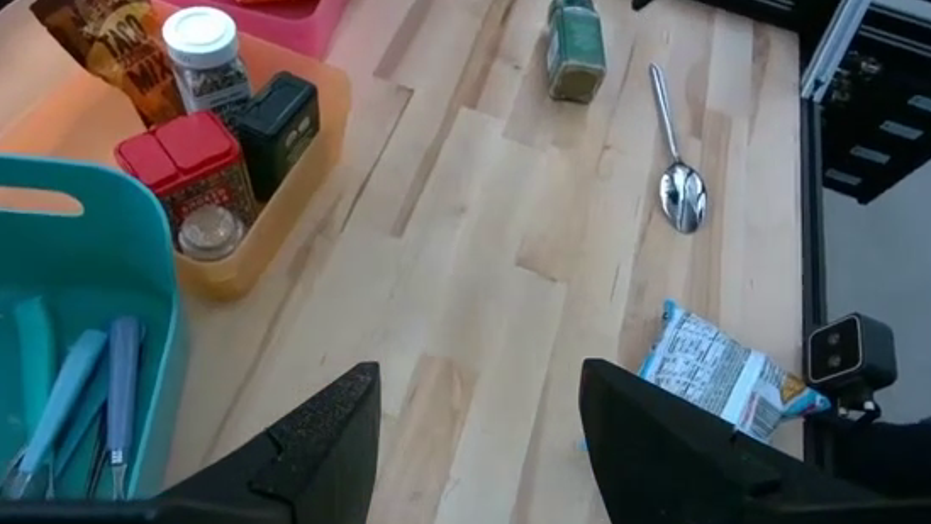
**Question:** If I poke the white-capped jar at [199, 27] on its left side, will it slide toward the centre of the photo?
**Answer:** Yes.

**Question:** Splitting the image down the middle, would the right piece hold more or less of the white-capped jar than the left piece?
**Answer:** Less.

